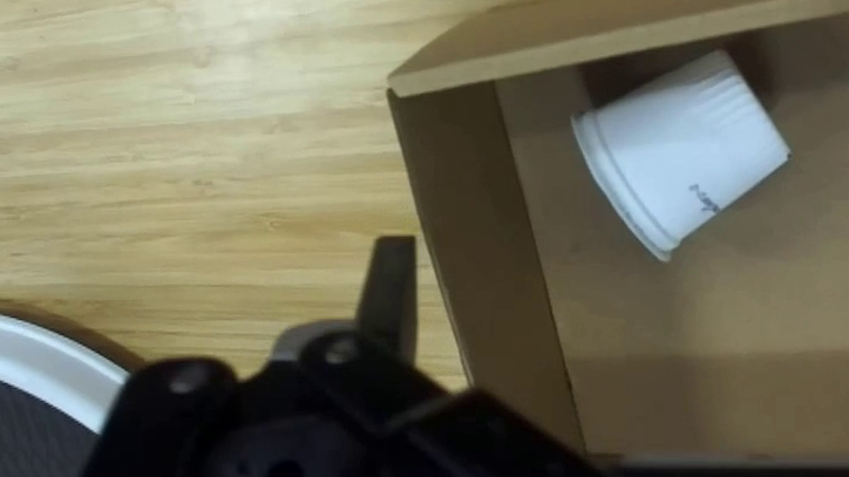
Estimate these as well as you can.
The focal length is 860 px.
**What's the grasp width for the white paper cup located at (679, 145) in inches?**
1.8 inches

